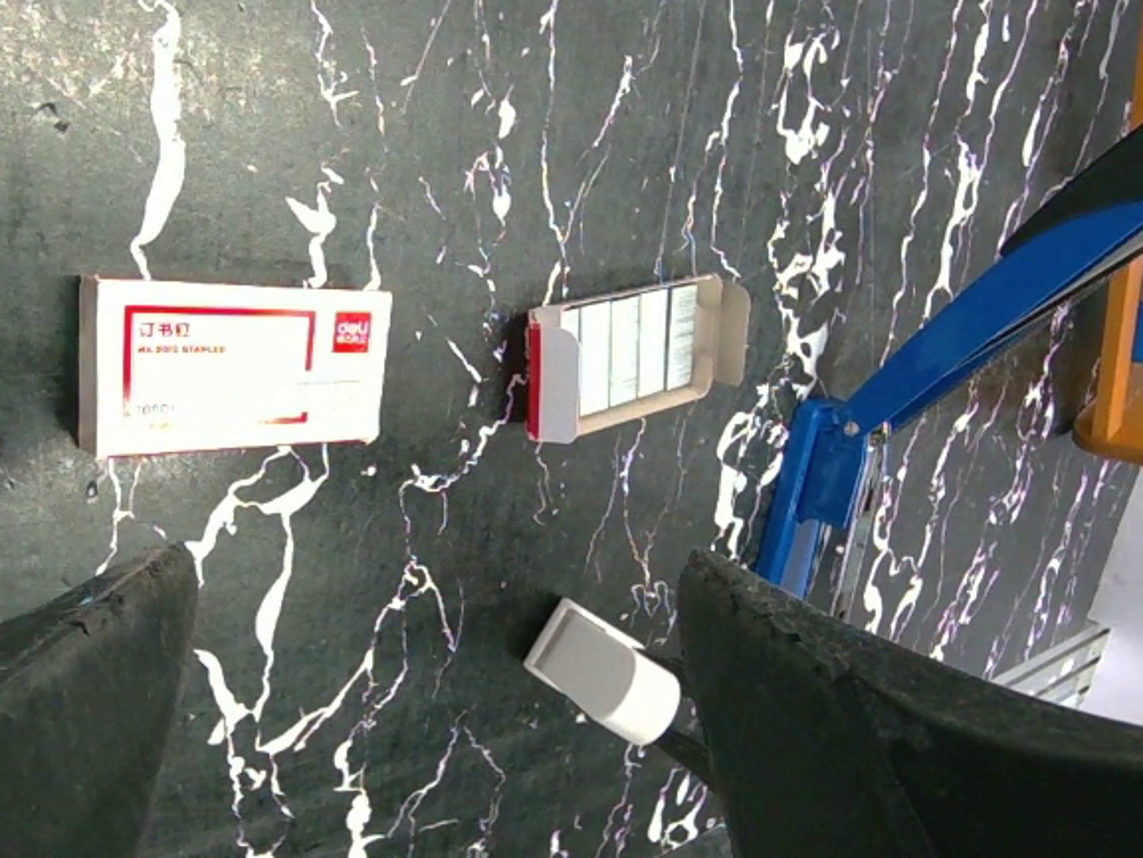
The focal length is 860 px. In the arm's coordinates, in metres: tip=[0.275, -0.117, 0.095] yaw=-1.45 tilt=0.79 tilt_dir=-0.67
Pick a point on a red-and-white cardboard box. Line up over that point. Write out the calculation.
Red-and-white cardboard box: pixel (220, 367)
Spot straight below the gripper: (269, 454)
Offset right in the image ≈ -0.010 m
Offset up in the image ≈ 0.022 m
Image right, in the arm's axes = (cos(yaw), sin(yaw)) = (cos(-1.45), sin(-1.45)) = (0.121, -0.993)
Image up, in the arm's axes = (-sin(yaw), cos(yaw)) = (0.993, 0.121)
Move = offset right · image right + offset up · image up = -0.010 · (0.121, -0.993) + 0.022 · (0.993, 0.121) = (0.021, 0.013) m
New position = tip + move = (0.275, -0.117) + (0.021, 0.013) = (0.296, -0.104) m
Length of the move = √(0.021² + 0.013²) = 0.025 m
Lined up already (within 0.02 m)? 0.025 ≥ 0.02, so no
